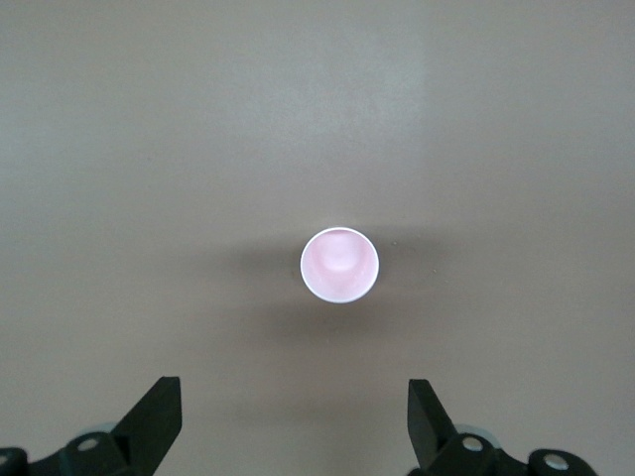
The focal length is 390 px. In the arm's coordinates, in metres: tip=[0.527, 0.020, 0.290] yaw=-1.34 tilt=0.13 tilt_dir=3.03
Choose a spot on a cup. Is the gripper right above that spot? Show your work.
Cup: pixel (340, 264)
Where the gripper would land: (322, 243)
Gap right in the picture ≈ 0.021 m
Gap up in the picture ≈ -0.024 m
Picture right, in the arm's axes = (cos(yaw), sin(yaw)) = (cos(-1.34), sin(-1.34)) = (0.229, -0.973)
Picture up, in the arm's axes = (-sin(yaw), cos(yaw)) = (0.973, 0.229)
Move = gap right × picture right + gap up × picture up = 0.021 × (0.229, -0.973) + (-0.024) × (0.973, 0.229) = (-0.019, -0.026) m
Goal = tip + move = (0.527, 0.020) + (-0.019, -0.026) = (0.508, -0.006) m
Length of the move = √((-0.019)² + (-0.026)²) = 0.032 m
Lined up (within 0.02 m)? 0.032 ≥ 0.02, so no
